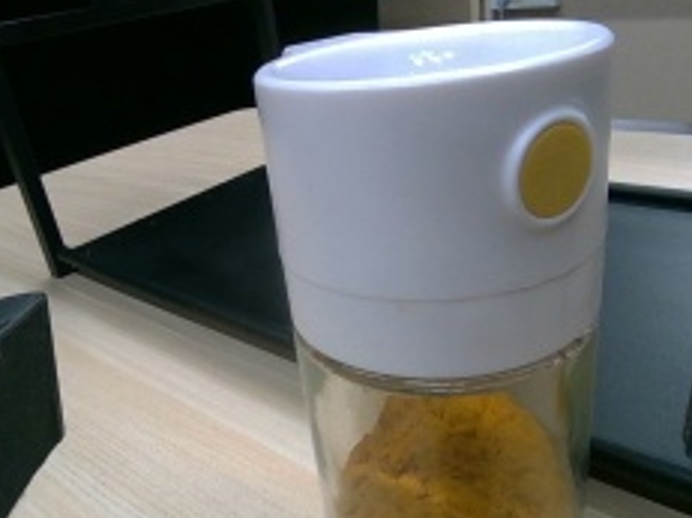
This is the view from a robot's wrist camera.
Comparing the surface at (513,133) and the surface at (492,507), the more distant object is the surface at (492,507).
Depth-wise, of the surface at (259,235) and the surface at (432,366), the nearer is the surface at (432,366).
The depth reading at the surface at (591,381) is 13.4 centimetres.
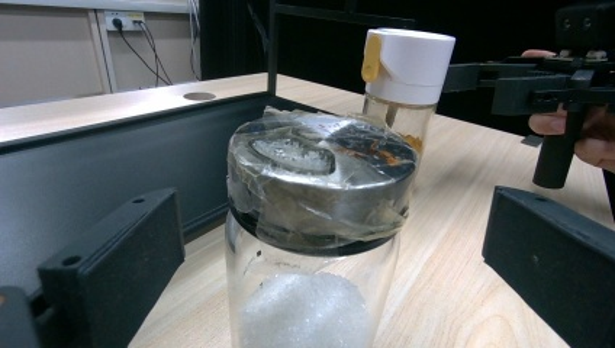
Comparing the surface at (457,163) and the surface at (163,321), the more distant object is the surface at (457,163).
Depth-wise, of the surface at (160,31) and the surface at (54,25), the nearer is the surface at (54,25).
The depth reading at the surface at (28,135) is 30.5 centimetres.
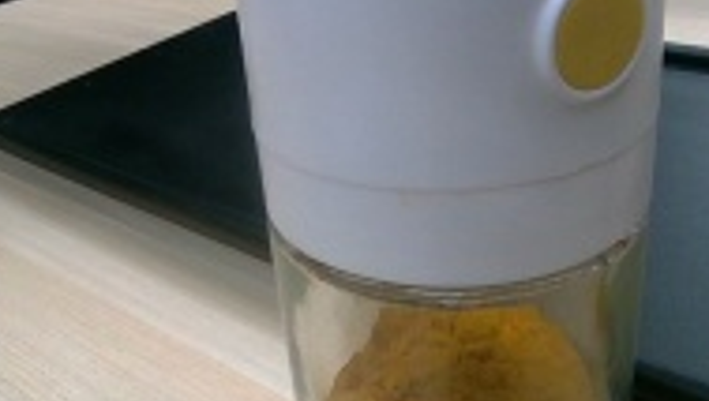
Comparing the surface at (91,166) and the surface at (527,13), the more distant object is the surface at (91,166).
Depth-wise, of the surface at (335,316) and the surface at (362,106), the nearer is the surface at (362,106).
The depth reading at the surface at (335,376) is 13.7 centimetres.
